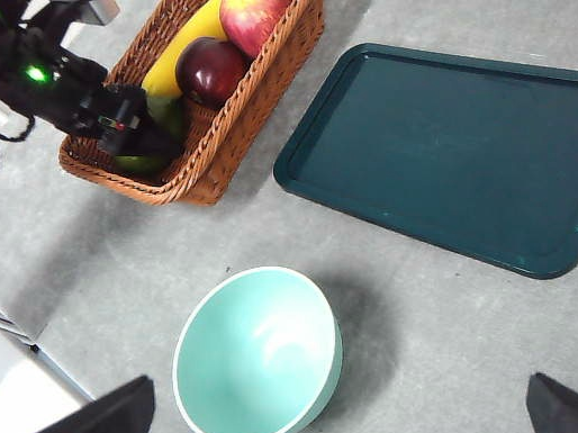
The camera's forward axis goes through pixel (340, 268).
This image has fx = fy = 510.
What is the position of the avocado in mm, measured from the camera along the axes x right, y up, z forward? -191, 98, 487
